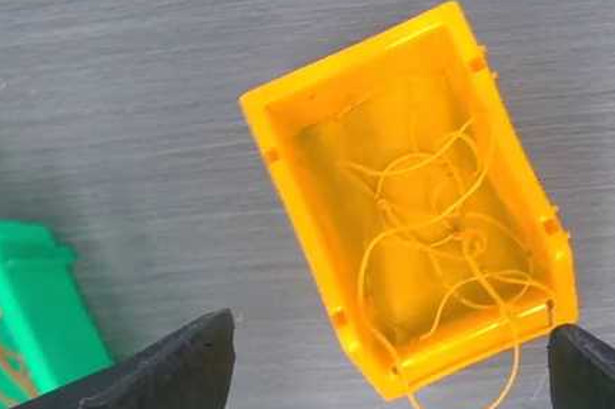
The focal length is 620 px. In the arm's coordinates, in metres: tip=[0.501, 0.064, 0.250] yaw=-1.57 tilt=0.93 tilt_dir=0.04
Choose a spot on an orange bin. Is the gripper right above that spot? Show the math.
Orange bin: at (433, 235)
Where the gripper would land: (415, 308)
Offset right in the picture ≈ 0.010 m
Offset up in the picture ≈ 0.044 m
Picture right, in the arm's axes = (cos(yaw), sin(yaw)) = (cos(-1.57), sin(-1.57)) = (0.001, -1.000)
Picture up, in the arm's axes = (-sin(yaw), cos(yaw)) = (1.000, 0.001)
Move = offset right * picture right + offset up * picture up = 0.010 * (0.001, -1.000) + 0.044 * (1.000, 0.001) = (0.044, -0.010) m
Goal = tip + move = (0.501, 0.064) + (0.044, -0.010) = (0.545, 0.054) m
Distance to move = sqrt(0.044^2 + (-0.010)^2) = 0.045 m
Lined up (within 0.02 m)? 0.045 >= 0.02, so no
